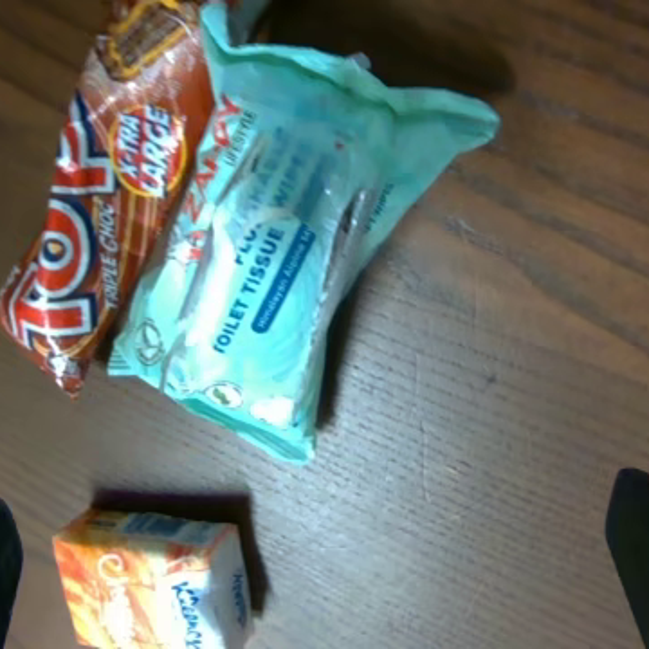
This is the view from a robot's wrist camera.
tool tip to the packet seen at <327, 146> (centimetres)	8.9
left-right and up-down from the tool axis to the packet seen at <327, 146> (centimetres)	0.7 right; 5.1 up
